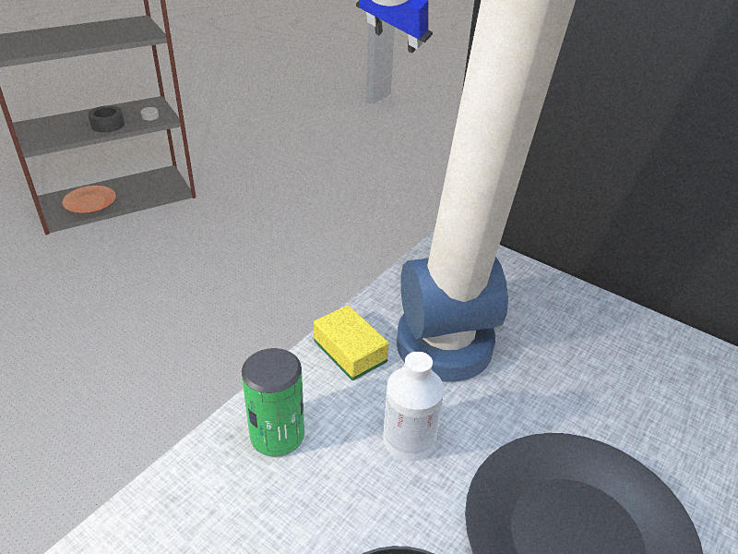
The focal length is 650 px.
<question>Report the depth value at the sponge at pixel (351, 342).</question>
<answer>34.1 inches</answer>
<question>please estimate depth for the can at pixel (274, 401)</question>
<answer>27.6 inches</answer>
<question>Is the distance from the camera to the bottle at pixel (412, 409) smaller than the distance from the camera to the surface at (62, 409)? Yes or no?</question>
<answer>yes</answer>
<question>I want to know how far the can at pixel (274, 401) is from the bottle at pixel (412, 409).</question>
<answer>5.9 inches</answer>
<question>how far away is the surface at (495, 238) from the camera in this shot</question>
<answer>29.0 inches</answer>
